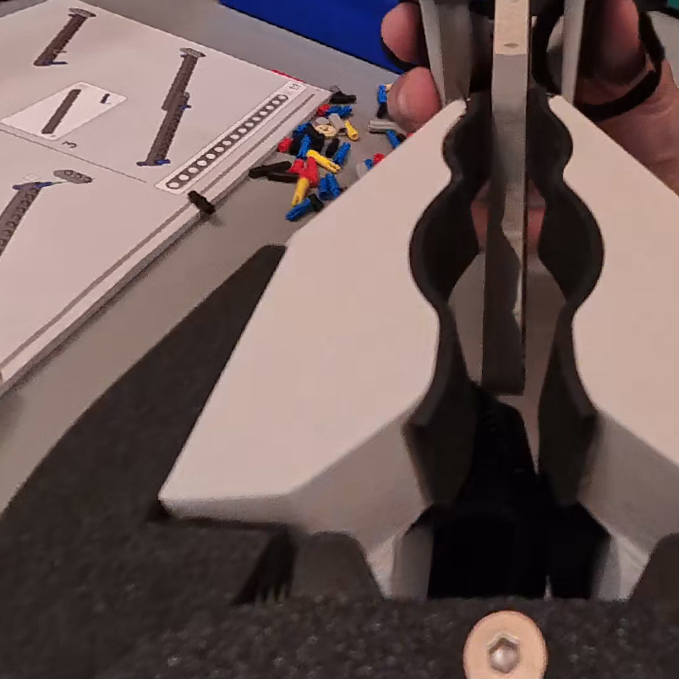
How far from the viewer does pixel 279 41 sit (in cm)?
49.7

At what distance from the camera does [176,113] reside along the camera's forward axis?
1.329 ft

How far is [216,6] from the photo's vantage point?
1.707 feet

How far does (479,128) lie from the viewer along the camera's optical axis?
0.122 metres

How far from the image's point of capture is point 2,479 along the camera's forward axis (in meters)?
0.260

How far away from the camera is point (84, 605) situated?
70 millimetres

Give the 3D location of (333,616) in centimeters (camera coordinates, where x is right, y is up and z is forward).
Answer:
(0.1, -2.0, 6.0)

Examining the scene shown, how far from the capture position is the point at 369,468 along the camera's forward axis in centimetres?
7.4

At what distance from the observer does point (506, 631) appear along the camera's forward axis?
0.186 ft

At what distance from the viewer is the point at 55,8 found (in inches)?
18.32
